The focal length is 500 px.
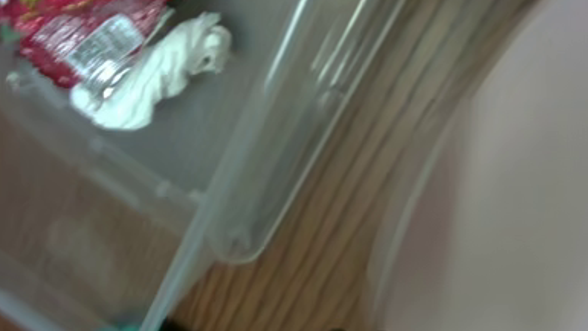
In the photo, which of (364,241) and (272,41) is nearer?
(272,41)

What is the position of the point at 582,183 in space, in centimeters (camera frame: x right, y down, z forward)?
(6.7, 0.4, 10.6)

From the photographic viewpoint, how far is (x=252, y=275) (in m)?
0.30

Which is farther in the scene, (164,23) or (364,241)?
(364,241)

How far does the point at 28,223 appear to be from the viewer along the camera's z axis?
36.6 centimetres

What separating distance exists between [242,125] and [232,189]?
0.124 ft

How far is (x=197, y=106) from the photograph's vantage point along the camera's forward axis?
270mm

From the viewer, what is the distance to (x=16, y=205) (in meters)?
0.36

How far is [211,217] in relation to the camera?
29.3cm

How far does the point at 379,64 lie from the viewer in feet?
0.75

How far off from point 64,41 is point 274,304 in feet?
0.58

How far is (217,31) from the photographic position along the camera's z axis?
23.3 centimetres

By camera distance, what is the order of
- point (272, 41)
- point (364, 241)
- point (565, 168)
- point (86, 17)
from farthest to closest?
point (364, 241), point (272, 41), point (86, 17), point (565, 168)

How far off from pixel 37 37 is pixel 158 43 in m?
0.05

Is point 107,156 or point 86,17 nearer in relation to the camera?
point 86,17

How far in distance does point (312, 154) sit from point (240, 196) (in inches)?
1.95

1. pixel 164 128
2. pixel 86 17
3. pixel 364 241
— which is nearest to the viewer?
pixel 86 17

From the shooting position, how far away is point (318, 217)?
0.27 metres

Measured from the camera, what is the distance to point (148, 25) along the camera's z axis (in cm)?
22.9

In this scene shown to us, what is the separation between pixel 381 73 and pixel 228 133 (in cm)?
8.8

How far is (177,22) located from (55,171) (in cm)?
15.1

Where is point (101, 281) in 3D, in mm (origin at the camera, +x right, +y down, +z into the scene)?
(-130, 80, 356)

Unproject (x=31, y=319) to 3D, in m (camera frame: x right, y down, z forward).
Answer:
(-0.106, 0.063, 0.215)
